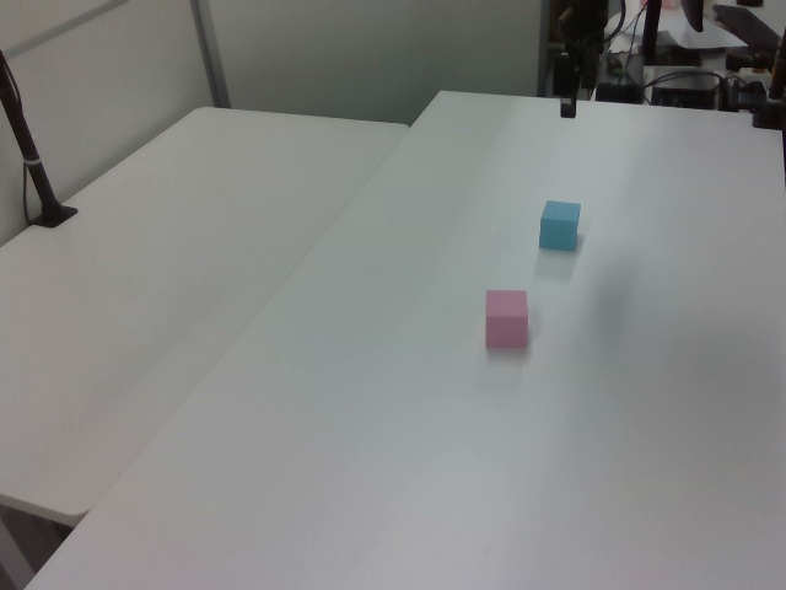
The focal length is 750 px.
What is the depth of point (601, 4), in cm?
100.1
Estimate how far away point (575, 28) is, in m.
1.016
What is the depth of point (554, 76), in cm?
103.9
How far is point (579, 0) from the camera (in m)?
0.996
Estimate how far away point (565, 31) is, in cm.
102.5
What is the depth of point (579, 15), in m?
1.002
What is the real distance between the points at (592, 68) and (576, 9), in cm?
14.6
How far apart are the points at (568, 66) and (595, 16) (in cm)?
7.3
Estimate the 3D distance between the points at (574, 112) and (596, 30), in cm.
11.7
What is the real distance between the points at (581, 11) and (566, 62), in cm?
6.6
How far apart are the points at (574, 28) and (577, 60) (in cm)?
4.7
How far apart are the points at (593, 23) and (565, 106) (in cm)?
11.7
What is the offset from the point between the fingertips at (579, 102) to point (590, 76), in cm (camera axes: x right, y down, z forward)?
2.0, -4.2, 1.2
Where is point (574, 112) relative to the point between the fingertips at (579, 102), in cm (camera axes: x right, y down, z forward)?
-1.7, 2.5, -4.2
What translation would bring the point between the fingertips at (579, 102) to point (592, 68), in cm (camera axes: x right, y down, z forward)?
2.1, -5.2, 0.1
